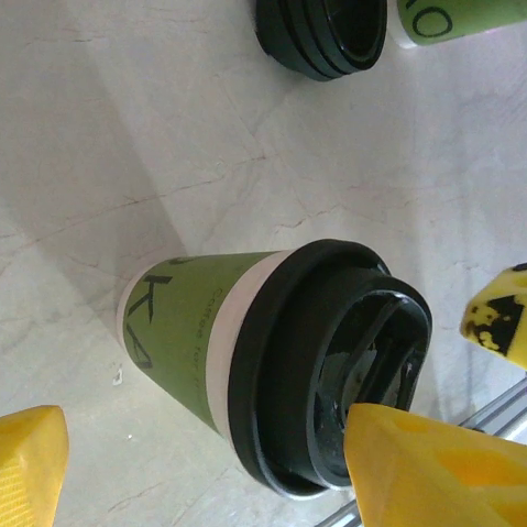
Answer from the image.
Input: How far ahead of the fingertips, along the gripper's axis, is the open cup near (461, 17)? A rough figure will do.
Output: The forward offset of the open cup near (461, 17) from the gripper's fingertips along the tool axis is 282 millimetres.
Input: How far ahead of the fingertips, along the gripper's axis, is the loose black lid near (324, 33)? A rough figure will do.
Output: The forward offset of the loose black lid near (324, 33) from the gripper's fingertips along the tool axis is 195 millimetres.
Input: lateral offset of the open cup near (461, 17) from the end effector's fingertips. A rough figure will do.
Output: The arm's lateral step to align the jaws with the open cup near (461, 17) is 185 millimetres to the right.
Input: What horizontal-and-vertical displacement aligns the gripper with the loose black lid near (324, 33)? A rough figure will do.
Output: The end effector points straight at the loose black lid near (324, 33) after shifting 66 millimetres to the right and 83 millimetres up.
